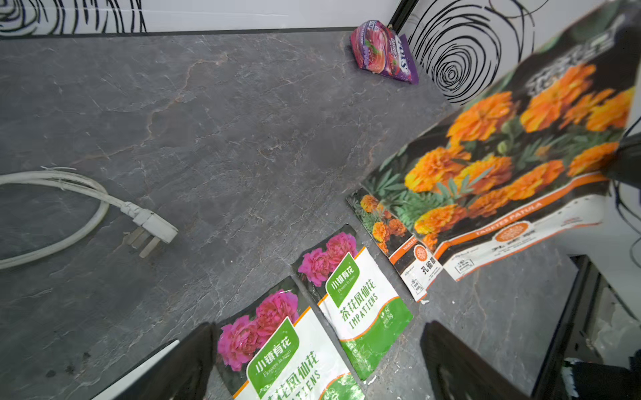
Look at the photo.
tcp to the leafy packet near (364, 309) along the approach axis, how far
[mm] Roughly is fine. Format: JSON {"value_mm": 133}
Give the horizontal offset in the image from the fingertips to the leafy packet near (364, 309). [mm] Roughly is fine. Format: JSON Count right as positive. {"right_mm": 58}
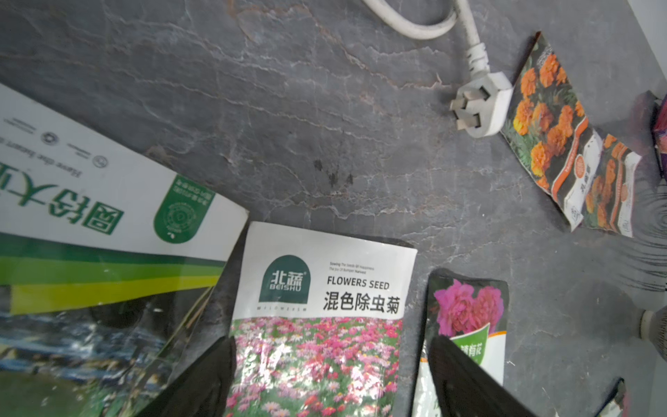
tcp to the leafy packet near (466, 304) along the approach axis, how far
[mm] Roughly is fine. Format: JSON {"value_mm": 66}
Give the horizontal offset in the image from the fingertips to the pink-field packet near (318, 316). [mm] Roughly is fine. Format: JSON Use signs: + is right. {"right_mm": -7}
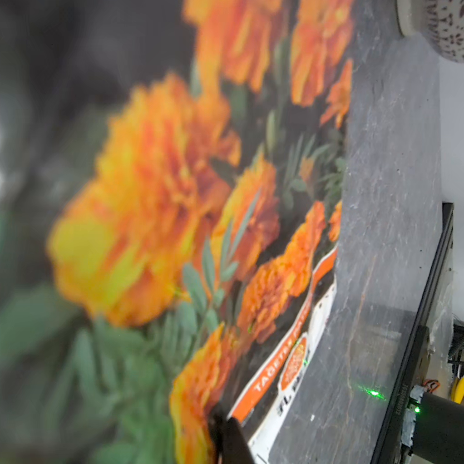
tcp to the brown-and-cream patterned bowl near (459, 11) along the approach axis, how far
[mm] Roughly is fine. Format: JSON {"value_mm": 160}
Give the horizontal offset in the image from the fingertips to the brown-and-cream patterned bowl. [mm] Roughly is fine. Format: JSON Count right as positive. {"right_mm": 145}
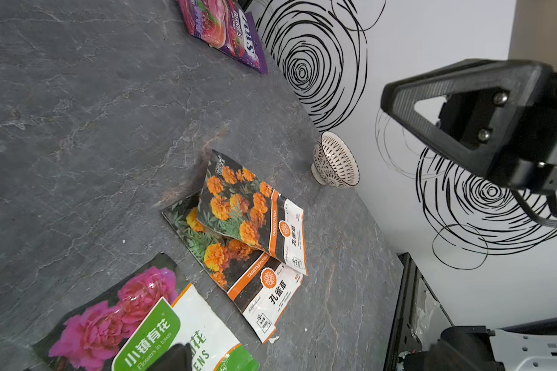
tcp to the leafy packet near (243, 208) along the approach axis, how far
[mm] Roughly is fine. Format: JSON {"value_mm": 234}
Give the horizontal offset in the image from the fingertips to the leafy packet near (243, 208). [mm] Roughly is fine. Format: JSON Count right as positive. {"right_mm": -82}
